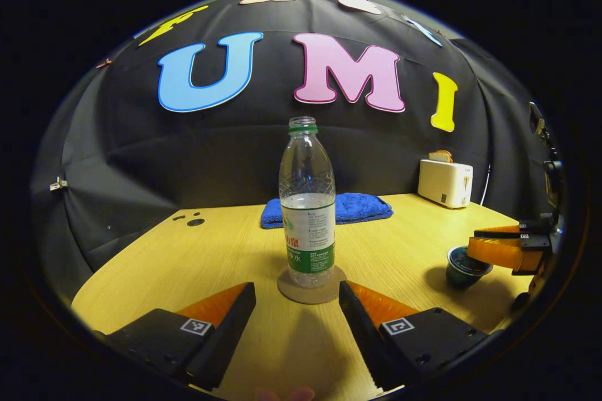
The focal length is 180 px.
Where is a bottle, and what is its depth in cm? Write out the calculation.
Location: (306, 181)
Edge pixels: (280, 202), (334, 202)
Size in the image = 334 − 280 = 54 px
Actual size ≈ 2.8 cm
Depth = focal length × actual size ÷ size in the image = 180 × 2.8 ÷ 54 = 9.3 cm
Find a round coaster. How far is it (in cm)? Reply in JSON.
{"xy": [306, 296], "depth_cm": 10.6}
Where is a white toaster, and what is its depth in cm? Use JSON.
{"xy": [445, 177], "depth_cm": 22.4}
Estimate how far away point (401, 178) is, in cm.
30.2
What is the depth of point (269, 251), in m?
0.17
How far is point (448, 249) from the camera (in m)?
0.13
